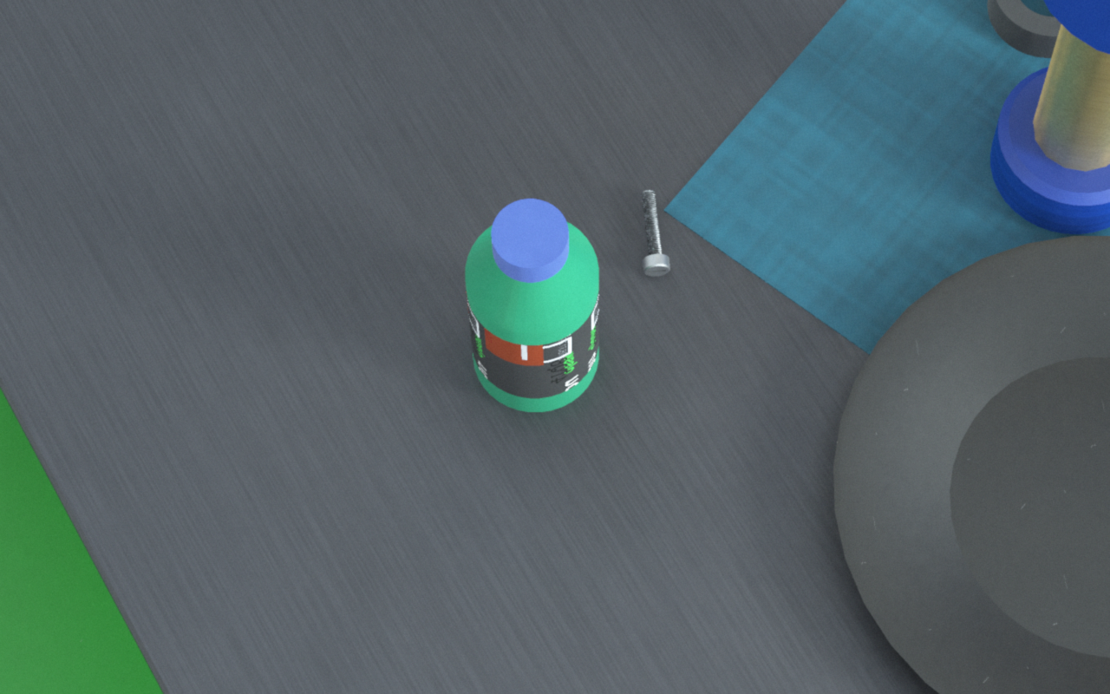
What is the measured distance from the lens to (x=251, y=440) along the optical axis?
1193mm

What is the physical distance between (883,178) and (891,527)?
16.7cm

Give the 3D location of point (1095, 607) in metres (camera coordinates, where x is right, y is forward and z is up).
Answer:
(0.219, 1.153, -0.105)

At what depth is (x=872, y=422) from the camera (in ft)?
3.85

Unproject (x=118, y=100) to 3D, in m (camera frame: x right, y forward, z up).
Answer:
(-0.193, 1.261, 0.109)

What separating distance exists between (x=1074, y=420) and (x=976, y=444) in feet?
0.14

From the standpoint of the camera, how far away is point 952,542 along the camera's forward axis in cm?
116.4

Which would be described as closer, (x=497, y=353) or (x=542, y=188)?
(x=497, y=353)

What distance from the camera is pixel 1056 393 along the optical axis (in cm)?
119.2

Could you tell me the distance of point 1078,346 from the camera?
1.20 m

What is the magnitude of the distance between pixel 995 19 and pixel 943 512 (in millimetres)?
235

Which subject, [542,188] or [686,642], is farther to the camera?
[542,188]

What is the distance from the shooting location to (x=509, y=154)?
1247 millimetres

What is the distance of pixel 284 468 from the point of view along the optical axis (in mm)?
1188

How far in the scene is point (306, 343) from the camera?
1211 millimetres

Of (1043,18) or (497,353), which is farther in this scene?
(1043,18)

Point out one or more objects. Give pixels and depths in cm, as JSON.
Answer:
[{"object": "bottle", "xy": [533, 308], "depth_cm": 111.7}]

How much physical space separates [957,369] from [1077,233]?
8.6cm
